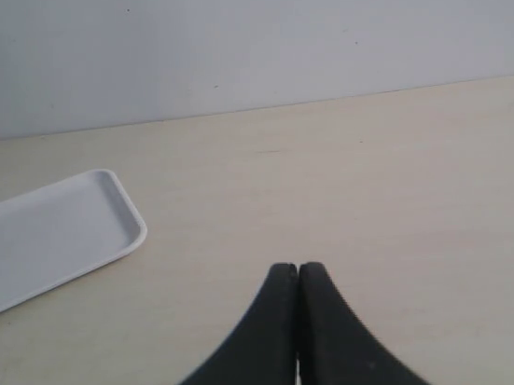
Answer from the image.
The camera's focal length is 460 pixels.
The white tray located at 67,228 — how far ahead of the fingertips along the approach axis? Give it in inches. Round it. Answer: 13 inches.
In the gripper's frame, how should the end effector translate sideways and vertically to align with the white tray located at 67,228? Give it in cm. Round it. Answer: 23 centimeters to the left, then 15 centimeters down.
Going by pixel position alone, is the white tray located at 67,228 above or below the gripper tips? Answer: Above.
